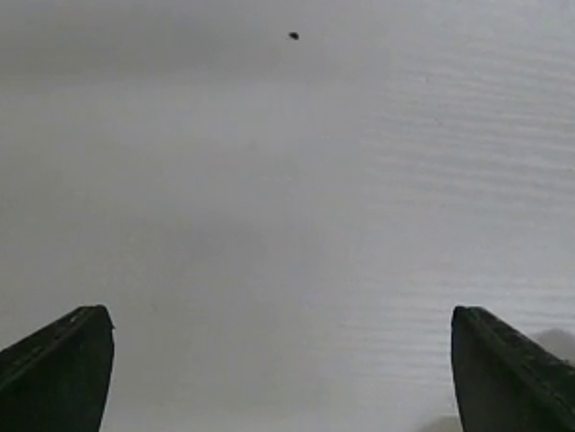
The spot at pixel (351, 240) is how far from the camera?
Answer:
23.9 centimeters
Could you estimate how far the spot at pixel (516, 113) is from the camera?
Answer:
22.6 centimeters
What's the camera depth reading for the spot at pixel (208, 177)?
Answer:
23.4 centimeters
Need depth of the spot at pixel (178, 94) from the camera.
Answer:
22.7 centimeters
Report the depth value at the spot at pixel (442, 177).
Answer:
23.2 centimeters
I want to know how far the spot at pixel (349, 366) is from the camera.
Answer:
25.1 centimeters
